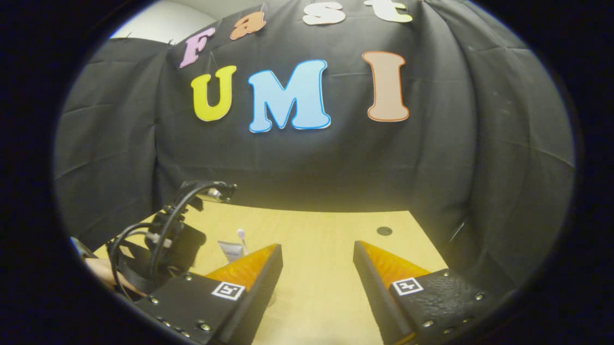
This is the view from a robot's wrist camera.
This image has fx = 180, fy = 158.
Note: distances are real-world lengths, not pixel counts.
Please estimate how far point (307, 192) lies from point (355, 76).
53.6 centimeters
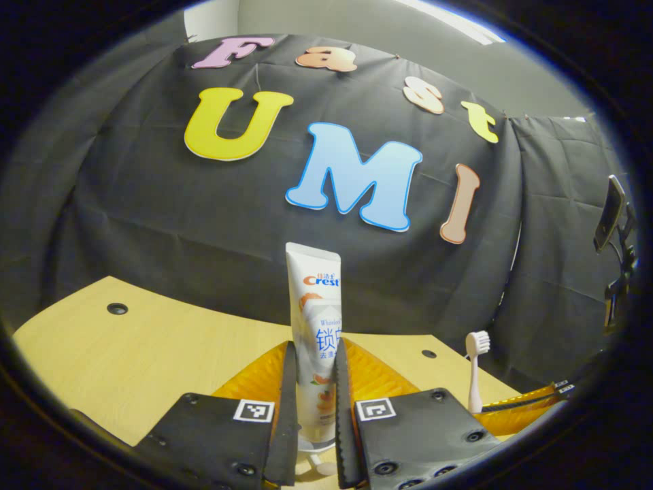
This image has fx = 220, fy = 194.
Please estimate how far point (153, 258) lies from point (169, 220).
14.8 centimeters
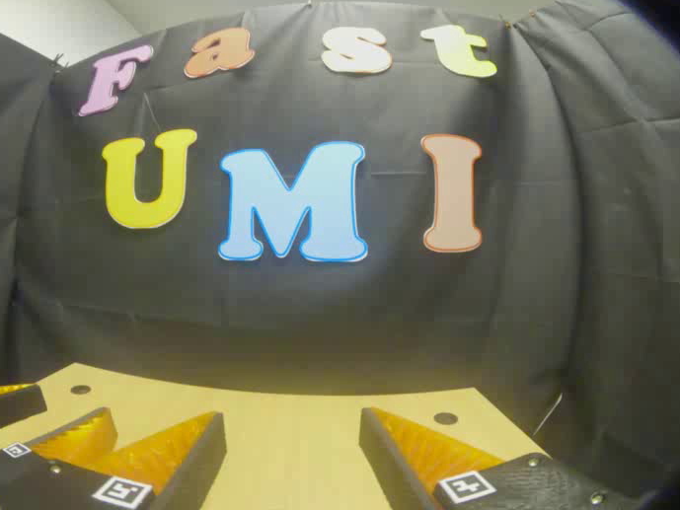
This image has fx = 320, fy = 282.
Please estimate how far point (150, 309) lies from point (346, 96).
81.5 centimeters
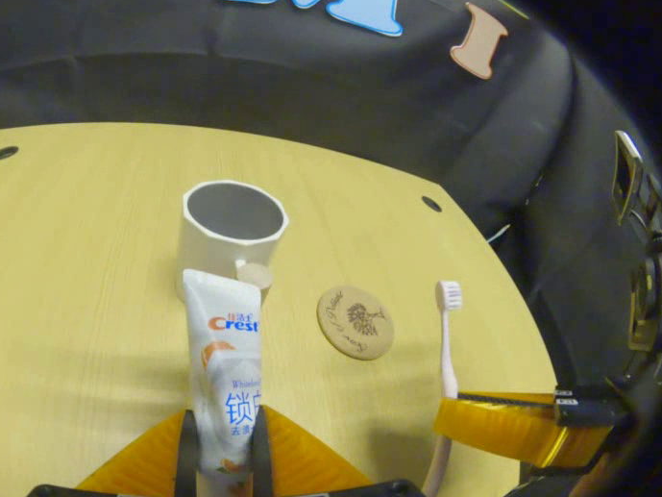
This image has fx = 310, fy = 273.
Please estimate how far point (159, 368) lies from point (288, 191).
43.7 centimeters
